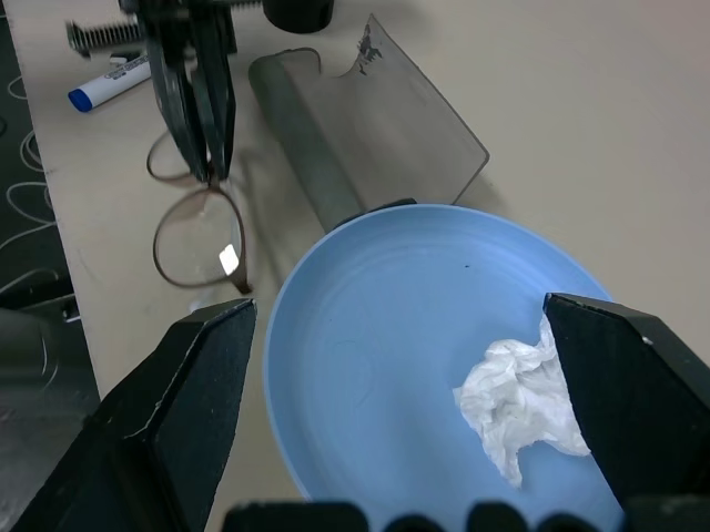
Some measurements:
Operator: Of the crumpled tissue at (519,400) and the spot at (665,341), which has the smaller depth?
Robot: The spot at (665,341) is closer to the camera.
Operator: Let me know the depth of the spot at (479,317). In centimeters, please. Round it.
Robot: 24 cm, roughly.
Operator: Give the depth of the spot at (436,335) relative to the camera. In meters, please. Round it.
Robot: The depth is 0.23 m.
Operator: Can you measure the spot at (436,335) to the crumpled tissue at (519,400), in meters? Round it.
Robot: roughly 0.05 m
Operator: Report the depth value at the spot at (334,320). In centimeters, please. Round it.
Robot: 22 cm from the camera.
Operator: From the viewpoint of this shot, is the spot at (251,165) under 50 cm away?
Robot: Yes.
